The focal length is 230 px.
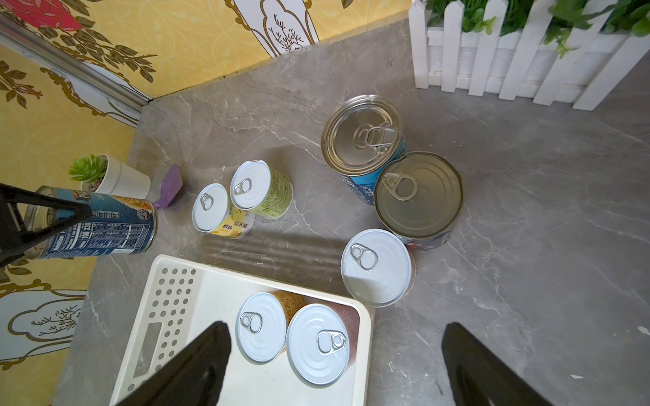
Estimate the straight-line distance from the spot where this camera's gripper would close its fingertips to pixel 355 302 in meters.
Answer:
0.133

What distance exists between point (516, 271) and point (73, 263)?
2.937 feet

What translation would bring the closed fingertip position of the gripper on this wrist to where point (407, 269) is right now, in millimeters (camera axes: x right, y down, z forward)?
(76, 11, 137)

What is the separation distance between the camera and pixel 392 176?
0.216 m

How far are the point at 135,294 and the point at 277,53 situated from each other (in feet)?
1.863

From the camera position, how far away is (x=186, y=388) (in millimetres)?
73

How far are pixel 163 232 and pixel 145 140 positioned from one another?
0.938 ft

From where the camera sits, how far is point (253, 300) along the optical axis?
0.289 m

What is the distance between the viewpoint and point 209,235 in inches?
17.17

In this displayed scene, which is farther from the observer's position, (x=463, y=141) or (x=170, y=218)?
(x=170, y=218)

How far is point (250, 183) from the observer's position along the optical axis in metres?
0.346

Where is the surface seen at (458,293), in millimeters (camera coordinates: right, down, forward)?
(144, 95, 262)

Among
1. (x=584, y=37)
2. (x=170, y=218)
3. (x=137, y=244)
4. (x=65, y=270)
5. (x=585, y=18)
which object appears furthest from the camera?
(x=65, y=270)

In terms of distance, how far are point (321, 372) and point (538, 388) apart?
0.210 meters

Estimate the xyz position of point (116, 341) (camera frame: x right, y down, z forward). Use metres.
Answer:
(-0.435, 0.257, 0.460)

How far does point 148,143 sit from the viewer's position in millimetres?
604

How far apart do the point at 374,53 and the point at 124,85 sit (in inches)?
27.40

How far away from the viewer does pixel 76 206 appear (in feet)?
0.910

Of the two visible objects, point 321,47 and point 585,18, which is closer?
point 585,18

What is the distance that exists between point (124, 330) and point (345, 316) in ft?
1.622

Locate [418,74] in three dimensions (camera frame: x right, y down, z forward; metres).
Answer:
(0.123, -0.173, 0.324)

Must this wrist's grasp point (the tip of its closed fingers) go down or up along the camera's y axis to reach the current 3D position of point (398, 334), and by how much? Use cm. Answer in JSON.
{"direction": "down", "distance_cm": 9.5}

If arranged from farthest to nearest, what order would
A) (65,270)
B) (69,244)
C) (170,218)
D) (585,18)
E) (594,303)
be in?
(65,270) → (170,218) → (69,244) → (594,303) → (585,18)

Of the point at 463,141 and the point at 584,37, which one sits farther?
the point at 463,141

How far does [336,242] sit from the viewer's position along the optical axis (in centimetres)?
33.5

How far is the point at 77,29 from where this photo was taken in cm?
49.0

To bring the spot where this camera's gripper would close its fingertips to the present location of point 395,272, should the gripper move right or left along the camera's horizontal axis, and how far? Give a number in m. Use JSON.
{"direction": "right", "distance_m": 0.065}
